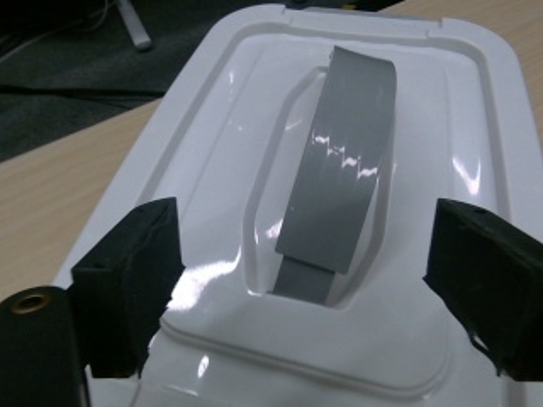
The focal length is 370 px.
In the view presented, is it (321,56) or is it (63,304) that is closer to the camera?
(63,304)

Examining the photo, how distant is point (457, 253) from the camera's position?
0.283 ft

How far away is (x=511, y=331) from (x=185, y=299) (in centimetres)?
17.2

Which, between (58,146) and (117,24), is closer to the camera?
(58,146)

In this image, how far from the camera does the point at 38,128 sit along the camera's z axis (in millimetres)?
1327

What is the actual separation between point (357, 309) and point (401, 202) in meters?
0.075

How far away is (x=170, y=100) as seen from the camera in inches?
11.15

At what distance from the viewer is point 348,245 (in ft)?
0.585

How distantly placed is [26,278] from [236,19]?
27.8cm

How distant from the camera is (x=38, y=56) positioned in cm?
158.5

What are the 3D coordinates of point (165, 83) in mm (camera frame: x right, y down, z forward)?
(-412, -466, 1432)

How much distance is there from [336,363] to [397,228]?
0.088 metres

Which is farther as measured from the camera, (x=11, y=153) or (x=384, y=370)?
(x=11, y=153)

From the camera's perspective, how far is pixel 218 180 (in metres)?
0.254

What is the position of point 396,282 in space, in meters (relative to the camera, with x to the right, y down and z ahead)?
(0.071, 0.045, 0.208)

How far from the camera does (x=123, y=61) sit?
1527 mm

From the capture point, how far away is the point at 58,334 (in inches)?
2.20
